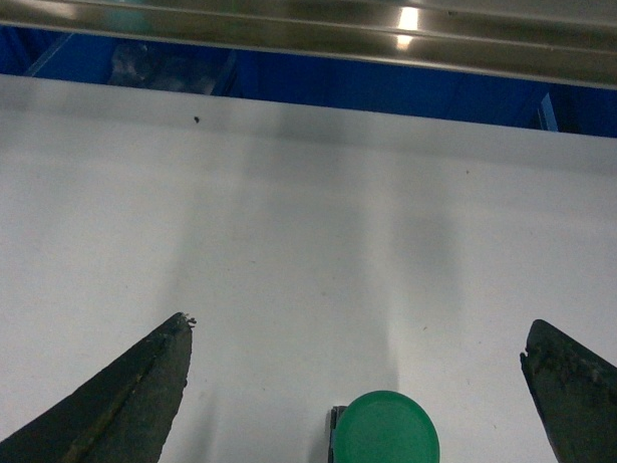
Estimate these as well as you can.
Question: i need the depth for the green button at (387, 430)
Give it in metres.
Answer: 0.137

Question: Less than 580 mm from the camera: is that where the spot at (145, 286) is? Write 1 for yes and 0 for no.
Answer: 1

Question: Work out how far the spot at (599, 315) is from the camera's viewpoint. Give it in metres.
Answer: 0.238

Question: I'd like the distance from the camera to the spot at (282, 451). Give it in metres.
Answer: 0.201

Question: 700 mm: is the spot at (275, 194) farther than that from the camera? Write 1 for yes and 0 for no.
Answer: 0

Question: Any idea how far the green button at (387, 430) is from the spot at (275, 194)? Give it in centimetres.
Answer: 17.6

